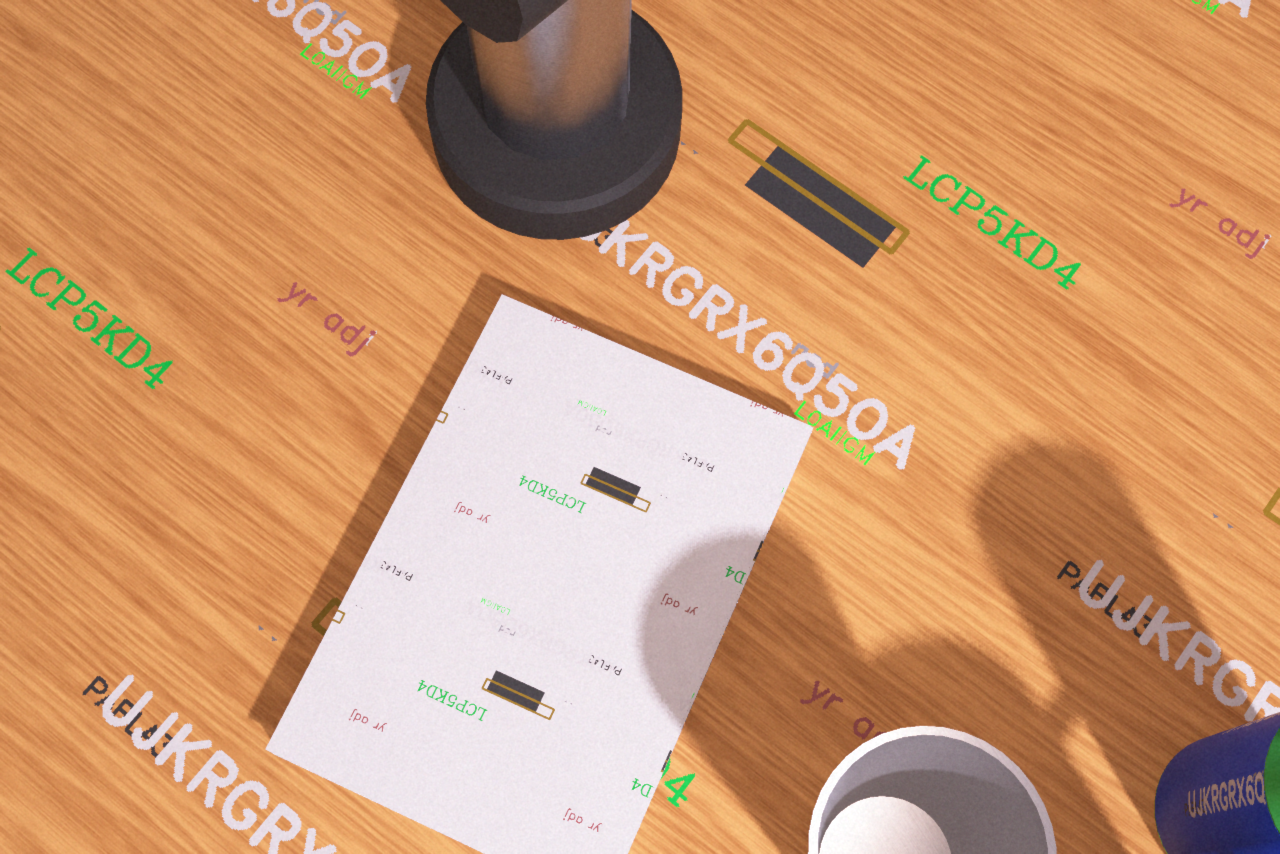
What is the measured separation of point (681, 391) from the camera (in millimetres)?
680

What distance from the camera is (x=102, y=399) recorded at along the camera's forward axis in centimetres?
69.0

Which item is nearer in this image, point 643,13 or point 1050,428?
point 1050,428

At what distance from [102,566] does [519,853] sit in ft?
0.72

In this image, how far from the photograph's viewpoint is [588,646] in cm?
64.4

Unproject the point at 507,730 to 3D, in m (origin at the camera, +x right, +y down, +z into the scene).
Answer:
(-0.054, 0.123, 0.633)

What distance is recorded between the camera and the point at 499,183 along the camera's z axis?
68.8 cm

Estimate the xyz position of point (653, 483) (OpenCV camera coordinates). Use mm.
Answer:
(6, 24, 666)

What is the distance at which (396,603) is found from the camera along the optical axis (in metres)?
0.65

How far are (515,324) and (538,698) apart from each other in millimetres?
165

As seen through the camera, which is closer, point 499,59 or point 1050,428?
point 499,59

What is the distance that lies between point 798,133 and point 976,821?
1.075ft

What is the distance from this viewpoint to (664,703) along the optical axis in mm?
637

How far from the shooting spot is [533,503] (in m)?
0.66

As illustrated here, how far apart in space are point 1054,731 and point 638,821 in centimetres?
17.9

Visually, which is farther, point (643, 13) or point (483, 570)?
point (643, 13)

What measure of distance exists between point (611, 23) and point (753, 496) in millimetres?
205

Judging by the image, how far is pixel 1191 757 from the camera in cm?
61.6

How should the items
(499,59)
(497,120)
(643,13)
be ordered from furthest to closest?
(643,13) → (497,120) → (499,59)

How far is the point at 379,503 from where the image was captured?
2.222 feet

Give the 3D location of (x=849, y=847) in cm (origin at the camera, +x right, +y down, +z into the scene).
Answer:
(8.5, 17.1, 63.1)

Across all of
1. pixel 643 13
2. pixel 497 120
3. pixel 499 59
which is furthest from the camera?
pixel 643 13

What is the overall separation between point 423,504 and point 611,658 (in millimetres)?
104
